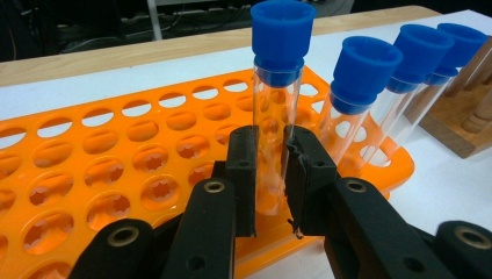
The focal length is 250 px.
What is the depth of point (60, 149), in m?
0.134
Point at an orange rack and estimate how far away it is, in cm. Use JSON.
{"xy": [107, 159], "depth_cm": 13.1}
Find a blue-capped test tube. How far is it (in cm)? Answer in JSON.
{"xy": [369, 59], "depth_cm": 6.7}
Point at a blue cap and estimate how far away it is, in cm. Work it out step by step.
Pixel: (282, 18)
Opposite edges: (252, 43), (309, 43)
Apparent size = 309 - 252 = 57 px
Physical size ≈ 1.3 cm
Distance = focal length · physical size / apparent size = 250 · 1.3 / 57 = 5.7 cm
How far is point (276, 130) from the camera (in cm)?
7.5
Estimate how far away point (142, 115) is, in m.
0.155
